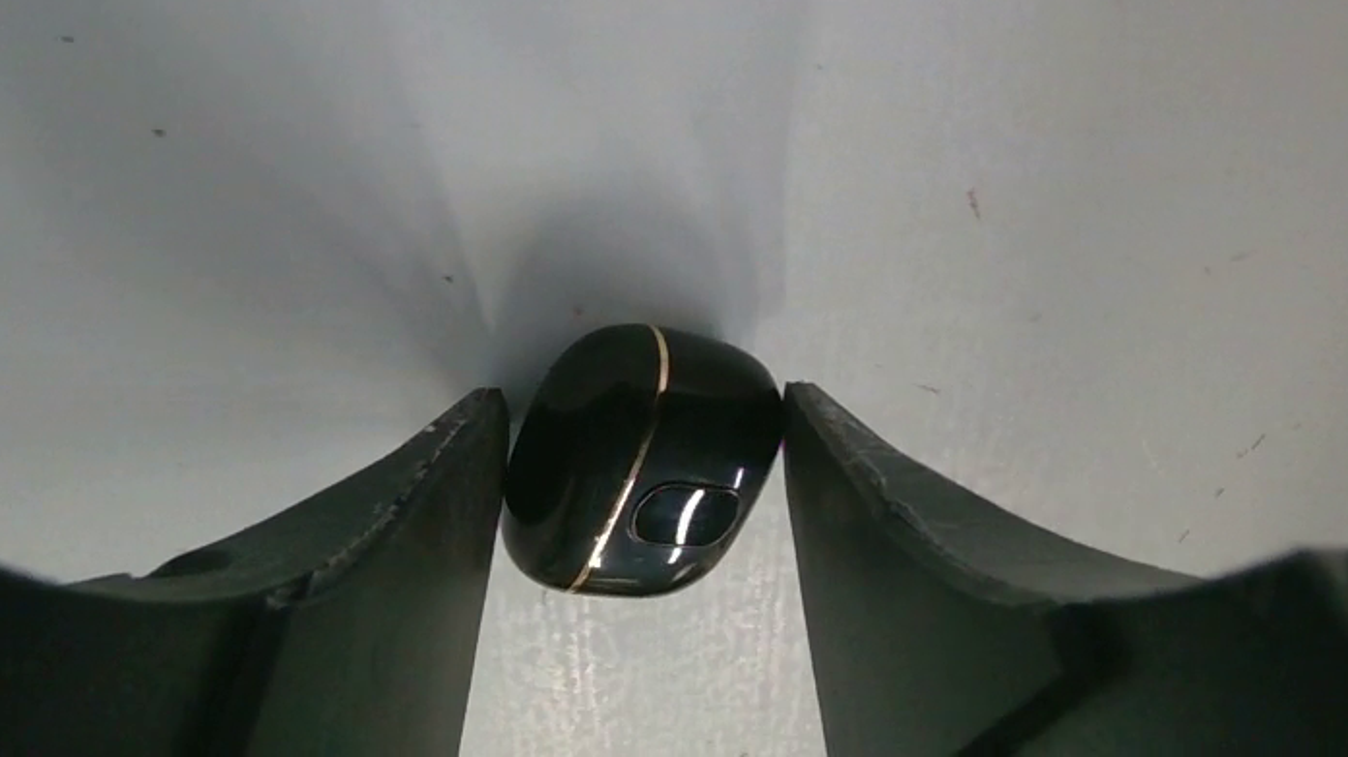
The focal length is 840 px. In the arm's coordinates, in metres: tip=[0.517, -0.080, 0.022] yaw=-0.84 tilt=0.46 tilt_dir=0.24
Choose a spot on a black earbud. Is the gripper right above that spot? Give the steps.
Black earbud: at (649, 436)
Going straight down, the gripper lands at: (644, 399)
Error right in the picture ≈ -0.003 m
Error up in the picture ≈ 0.004 m
Picture right, in the arm's axes = (cos(yaw), sin(yaw)) = (cos(-0.84), sin(-0.84)) = (0.667, -0.745)
Picture up, in the arm's axes = (-sin(yaw), cos(yaw)) = (0.745, 0.667)
Move = error right × picture right + error up × picture up = -0.003 × (0.667, -0.745) + 0.004 × (0.745, 0.667) = (0.001, 0.005) m
Target = tip + move = (0.517, -0.080) + (0.001, 0.005) = (0.518, -0.075) m
Distance to move = √(0.001² + 0.005²) = 0.005 m
Lined up (within 0.02 m)? 0.005 < 0.02, so yes
